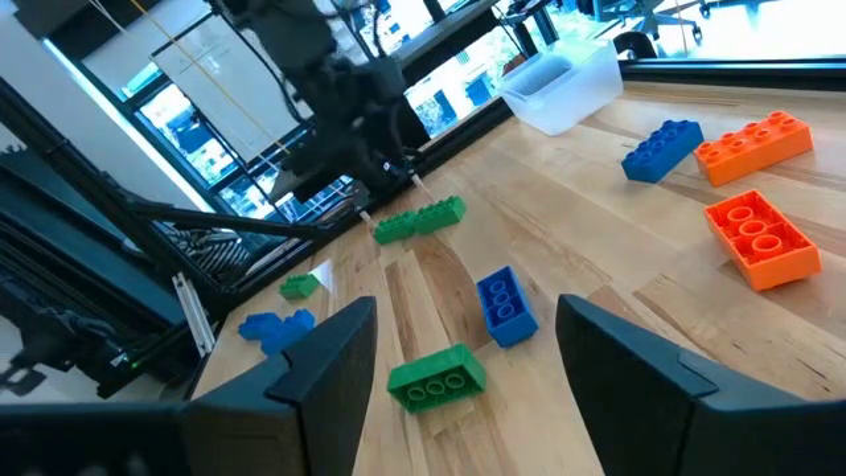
<question>Assuming the camera doesn't move, which way should the blue block located at (x=674, y=140) be pushed sideways so it sits in the horizontal centre of the image?</question>
<answer>left</answer>
<question>The green block located at (x=439, y=378) is the destination. Which way should the blue block located at (x=674, y=140) be pushed: left or right?</question>
<answer>left</answer>
<question>Taking the green block located at (x=439, y=378) as the starting point, is the blue block located at (x=674, y=140) up or down in the frame?</question>
<answer>up</answer>
<question>width of the green block located at (x=439, y=378) more than 2 centimeters? (Y/N)</question>
<answer>Y</answer>
<question>width of the blue block located at (x=674, y=140) more than 1.9 centimeters? (Y/N)</question>
<answer>Y</answer>
